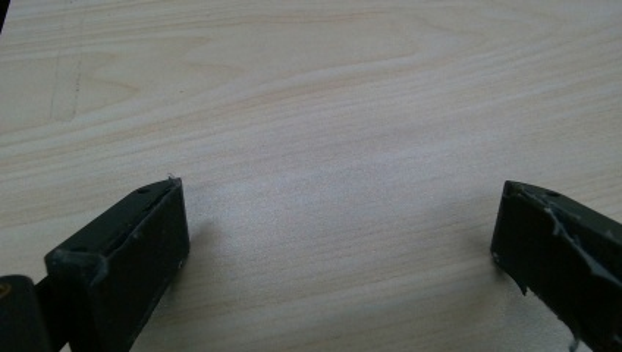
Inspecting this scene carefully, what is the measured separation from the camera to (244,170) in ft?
0.38

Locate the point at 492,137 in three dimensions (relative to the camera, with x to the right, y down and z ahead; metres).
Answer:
(0.070, -0.015, 0.122)

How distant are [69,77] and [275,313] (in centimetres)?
13.0

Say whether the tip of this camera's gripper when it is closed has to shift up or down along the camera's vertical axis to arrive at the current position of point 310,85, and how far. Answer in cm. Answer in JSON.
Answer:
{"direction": "up", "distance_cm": 4.5}

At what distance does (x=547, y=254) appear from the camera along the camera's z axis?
7.1 centimetres

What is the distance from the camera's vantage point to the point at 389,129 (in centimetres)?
12.4

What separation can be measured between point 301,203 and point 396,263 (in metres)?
0.04

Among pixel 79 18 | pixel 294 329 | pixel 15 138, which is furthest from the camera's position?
pixel 79 18

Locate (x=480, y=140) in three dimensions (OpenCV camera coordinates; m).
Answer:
(0.065, -0.014, 0.122)

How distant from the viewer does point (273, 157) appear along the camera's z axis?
0.12m

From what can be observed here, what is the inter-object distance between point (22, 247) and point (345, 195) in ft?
0.36

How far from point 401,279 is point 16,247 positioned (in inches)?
5.00

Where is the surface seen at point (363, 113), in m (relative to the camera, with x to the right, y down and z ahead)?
(0.021, -0.025, 0.127)

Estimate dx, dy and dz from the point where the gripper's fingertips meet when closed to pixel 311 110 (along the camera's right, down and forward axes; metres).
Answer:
(-0.009, -0.034, 0.014)

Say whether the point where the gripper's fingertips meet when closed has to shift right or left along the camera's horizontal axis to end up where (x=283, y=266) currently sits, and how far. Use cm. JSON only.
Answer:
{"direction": "left", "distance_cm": 1.8}

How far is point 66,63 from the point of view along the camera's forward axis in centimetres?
13.7

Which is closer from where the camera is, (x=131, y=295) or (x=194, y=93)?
(x=131, y=295)

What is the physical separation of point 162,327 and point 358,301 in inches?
2.38

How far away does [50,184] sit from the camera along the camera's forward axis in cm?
11.4

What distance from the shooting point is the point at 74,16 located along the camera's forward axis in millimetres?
150

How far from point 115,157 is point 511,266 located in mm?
135

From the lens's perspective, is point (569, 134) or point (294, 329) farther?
point (569, 134)

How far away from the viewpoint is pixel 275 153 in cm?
12.0

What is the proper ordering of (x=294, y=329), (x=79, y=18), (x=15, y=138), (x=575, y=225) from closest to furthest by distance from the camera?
(x=575, y=225), (x=294, y=329), (x=15, y=138), (x=79, y=18)

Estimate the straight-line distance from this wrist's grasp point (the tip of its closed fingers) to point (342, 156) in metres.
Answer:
0.02

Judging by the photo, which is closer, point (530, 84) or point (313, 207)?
point (313, 207)

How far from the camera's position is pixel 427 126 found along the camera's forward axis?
0.12 metres
